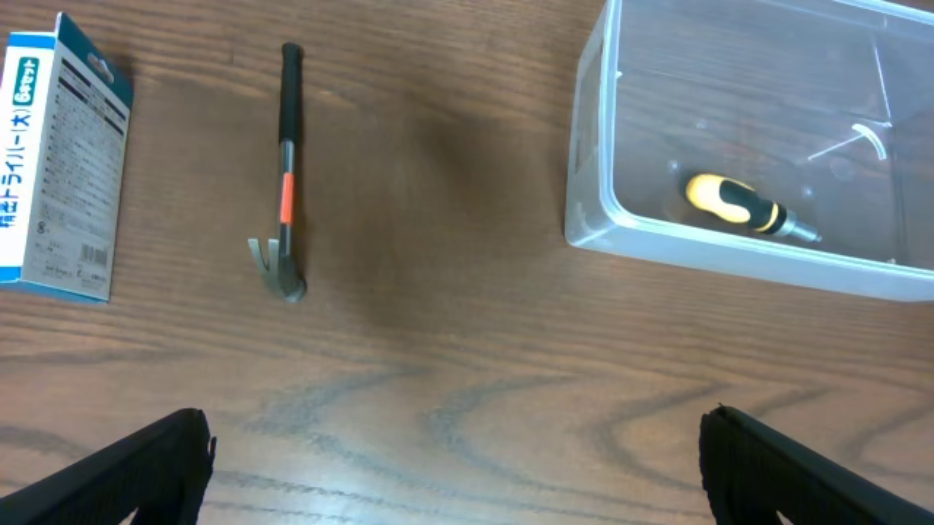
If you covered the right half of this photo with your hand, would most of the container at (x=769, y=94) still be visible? No.
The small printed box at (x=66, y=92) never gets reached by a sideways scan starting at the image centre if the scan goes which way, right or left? Right.
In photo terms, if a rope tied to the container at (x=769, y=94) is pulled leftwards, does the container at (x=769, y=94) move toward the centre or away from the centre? Toward the centre.
